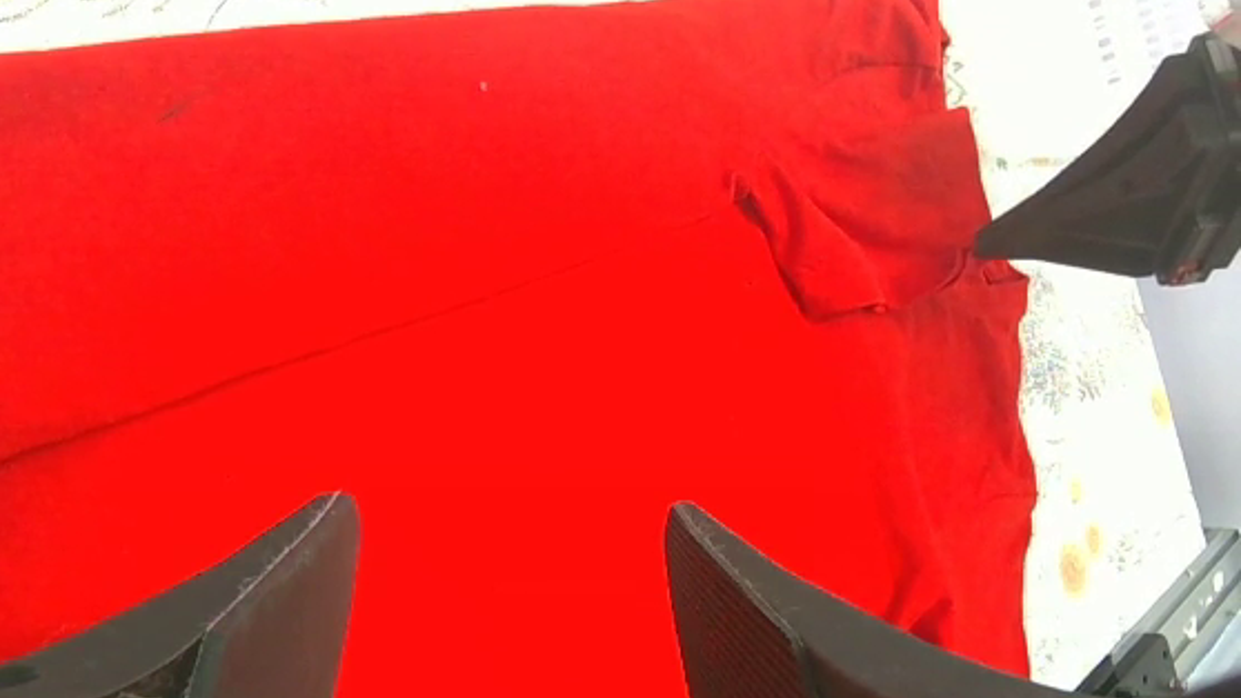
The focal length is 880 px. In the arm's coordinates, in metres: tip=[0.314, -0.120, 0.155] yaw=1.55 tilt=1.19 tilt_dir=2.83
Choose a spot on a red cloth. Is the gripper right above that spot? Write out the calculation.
Red cloth: pixel (525, 278)
Where the gripper would land: (243, 551)
Gap right in the image ≈ 0.100 m
Gap up in the image ≈ 0.105 m
Image right, in the arm's axes = (cos(yaw), sin(yaw)) = (cos(1.55), sin(1.55)) = (0.021, 1.000)
Image up, in the arm's axes = (-sin(yaw), cos(yaw)) = (-1.000, 0.021)
Move = gap right * image right + gap up * image up = 0.100 * (0.021, 1.000) + 0.105 * (-1.000, 0.021) = (-0.103, 0.102) m
Goal = tip + move = (0.314, -0.120) + (-0.103, 0.102) = (0.211, -0.018) m
Distance to move = sqrt((-0.103)^2 + 0.102^2) = 0.145 m
Lined up (within 0.02 m)? 0.145 >= 0.02, so no
